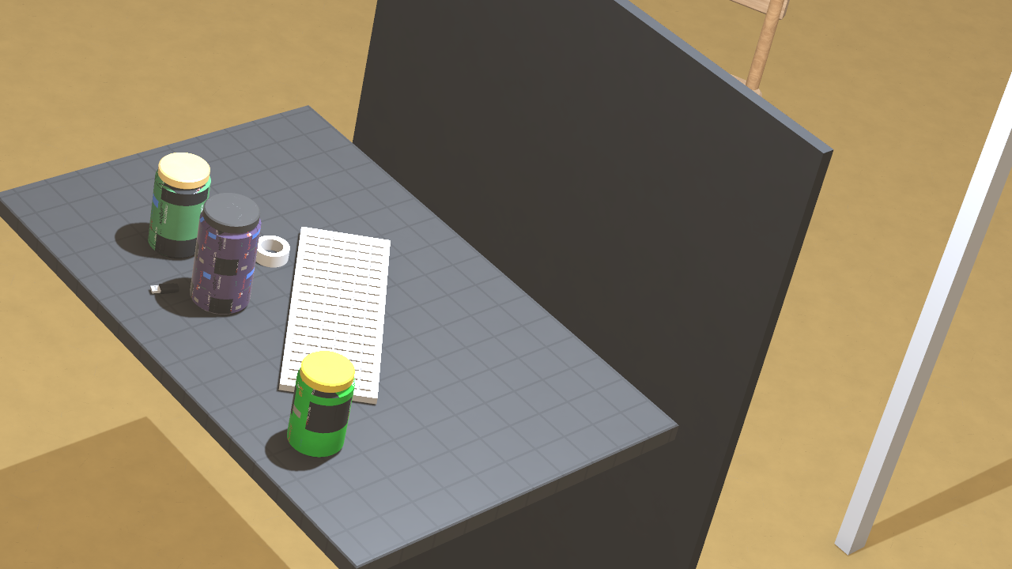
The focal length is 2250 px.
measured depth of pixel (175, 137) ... 4.92 meters
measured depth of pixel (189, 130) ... 4.96 meters
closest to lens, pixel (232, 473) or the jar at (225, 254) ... the jar at (225, 254)
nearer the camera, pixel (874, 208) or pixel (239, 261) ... pixel (239, 261)
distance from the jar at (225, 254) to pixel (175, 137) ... 1.98 meters
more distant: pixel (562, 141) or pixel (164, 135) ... pixel (164, 135)
